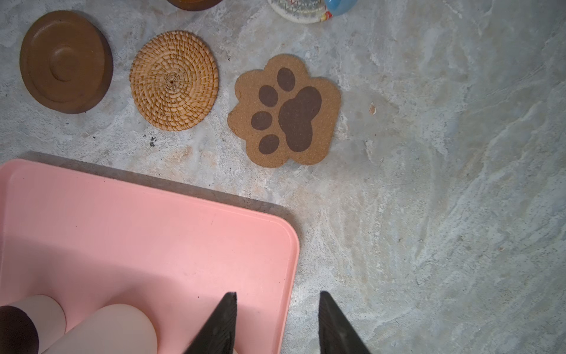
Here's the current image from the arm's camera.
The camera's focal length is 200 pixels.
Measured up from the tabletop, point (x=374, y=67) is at 0 millimeters.
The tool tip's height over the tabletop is 141 millimeters.
